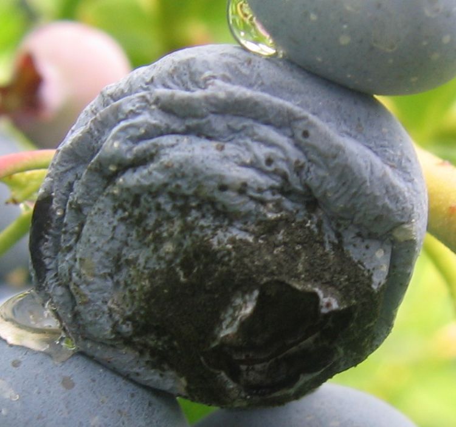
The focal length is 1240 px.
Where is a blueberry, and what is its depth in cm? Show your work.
Location: (228, 227)
Opposite edges: (30, 243), (425, 209)
Size in the image = sqrt((425 - 30)^2 + (243 - 209)^2) = 396 px
Physical size ≈ 1.5 cm
Distance from the camera = focal length * physical size / size in the image = 1240 * 1.5 / 396 = 4.7 cm
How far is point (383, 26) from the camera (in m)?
0.044
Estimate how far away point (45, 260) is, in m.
0.049
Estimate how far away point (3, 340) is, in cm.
5.0
